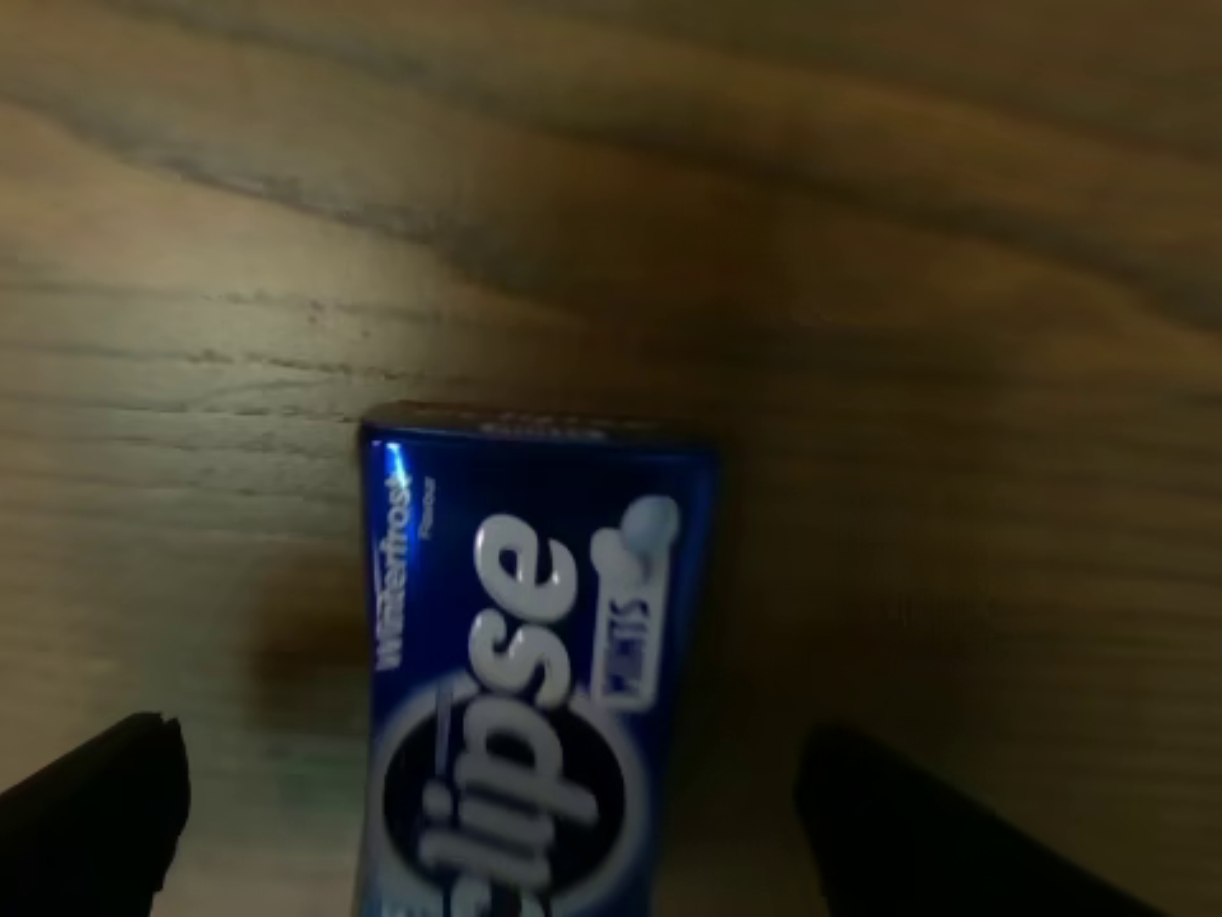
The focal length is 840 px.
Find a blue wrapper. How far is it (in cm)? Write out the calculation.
Pixel: (538, 513)
Opposite edges: (374, 660), (682, 662)
Size in pixels = sqrt((682 - 374)^2 + (662 - 660)^2) = 308 px
Physical size: about 3.4 cm
Distance from the camera = focal length * physical size / size in pixels = 840 * 3.4 / 308 = 9.3 cm
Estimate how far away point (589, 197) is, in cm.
10.5
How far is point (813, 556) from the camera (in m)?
0.11
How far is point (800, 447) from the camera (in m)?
0.11
